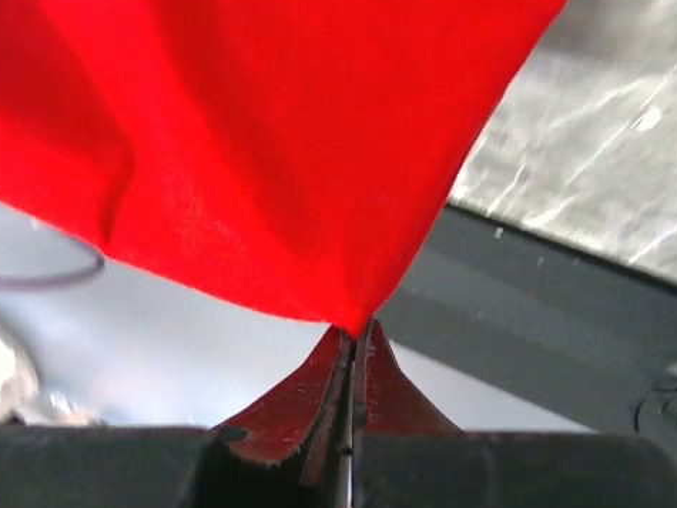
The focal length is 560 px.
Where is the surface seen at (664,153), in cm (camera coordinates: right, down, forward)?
(14.3, -4.4, 23.5)

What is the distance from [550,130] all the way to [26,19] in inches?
8.85

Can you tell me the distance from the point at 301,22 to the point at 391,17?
3.3 centimetres

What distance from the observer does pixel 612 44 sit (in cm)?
22.4

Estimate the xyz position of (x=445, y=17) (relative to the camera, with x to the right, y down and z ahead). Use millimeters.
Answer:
(39, -86, 202)

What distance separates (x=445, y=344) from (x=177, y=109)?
22.3cm

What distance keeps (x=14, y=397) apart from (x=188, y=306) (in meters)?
0.460

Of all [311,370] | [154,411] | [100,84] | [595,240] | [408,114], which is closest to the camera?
[311,370]

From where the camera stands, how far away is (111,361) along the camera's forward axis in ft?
2.086

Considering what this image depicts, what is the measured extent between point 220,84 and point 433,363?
9.31 inches

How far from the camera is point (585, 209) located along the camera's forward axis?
0.878 ft

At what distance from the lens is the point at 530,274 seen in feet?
0.990

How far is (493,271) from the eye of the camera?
31.3 cm

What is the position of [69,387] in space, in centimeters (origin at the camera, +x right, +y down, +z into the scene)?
(-35.1, 17.4, 75.0)

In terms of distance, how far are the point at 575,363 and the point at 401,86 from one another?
20.4 cm

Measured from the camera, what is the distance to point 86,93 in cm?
23.1

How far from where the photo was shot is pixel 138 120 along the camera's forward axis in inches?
8.91

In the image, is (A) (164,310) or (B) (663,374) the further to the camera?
(A) (164,310)

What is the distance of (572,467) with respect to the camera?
3.1cm

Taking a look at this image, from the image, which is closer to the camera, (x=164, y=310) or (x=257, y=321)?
(x=257, y=321)

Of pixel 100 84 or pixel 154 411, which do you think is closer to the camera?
pixel 100 84

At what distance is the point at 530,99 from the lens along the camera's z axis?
0.253 m

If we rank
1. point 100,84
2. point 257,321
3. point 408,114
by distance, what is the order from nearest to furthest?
point 408,114 < point 100,84 < point 257,321
